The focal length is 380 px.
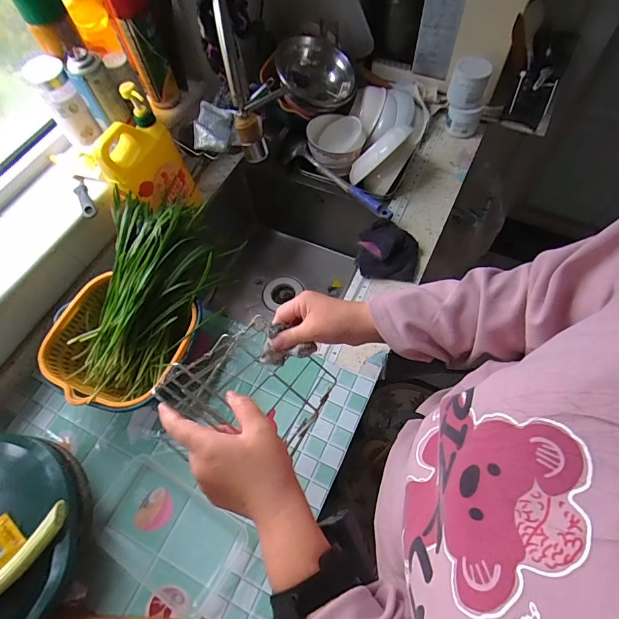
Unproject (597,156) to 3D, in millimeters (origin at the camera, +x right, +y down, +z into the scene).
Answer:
(1001, -529, 1317)

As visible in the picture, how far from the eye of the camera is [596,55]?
0.98 metres

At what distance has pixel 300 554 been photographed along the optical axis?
0.29 m

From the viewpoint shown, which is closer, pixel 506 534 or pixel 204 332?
pixel 506 534

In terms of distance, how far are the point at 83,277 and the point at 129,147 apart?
271mm

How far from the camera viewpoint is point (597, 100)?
1.09 meters

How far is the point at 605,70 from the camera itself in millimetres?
1032

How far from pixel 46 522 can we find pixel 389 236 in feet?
2.36

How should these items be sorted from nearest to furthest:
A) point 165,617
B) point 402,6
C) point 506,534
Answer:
point 506,534 → point 165,617 → point 402,6

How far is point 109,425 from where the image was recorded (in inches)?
27.31

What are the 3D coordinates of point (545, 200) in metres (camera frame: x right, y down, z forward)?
(0.967, -0.443, 1.552)

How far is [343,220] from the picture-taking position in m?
0.96

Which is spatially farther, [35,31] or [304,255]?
[304,255]

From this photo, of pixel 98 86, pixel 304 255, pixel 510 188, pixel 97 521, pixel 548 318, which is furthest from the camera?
pixel 510 188

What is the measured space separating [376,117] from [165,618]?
41.69 inches

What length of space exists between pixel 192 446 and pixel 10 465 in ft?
1.46

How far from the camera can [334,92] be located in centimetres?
89.9

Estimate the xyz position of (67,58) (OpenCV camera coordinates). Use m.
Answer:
(-0.394, -0.409, 0.655)

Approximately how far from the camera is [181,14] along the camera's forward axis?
2.496 feet

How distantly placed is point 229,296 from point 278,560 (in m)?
0.79

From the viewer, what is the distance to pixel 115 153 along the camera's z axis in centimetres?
70.7

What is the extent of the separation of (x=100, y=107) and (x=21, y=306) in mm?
382

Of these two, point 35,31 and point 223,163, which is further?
point 223,163
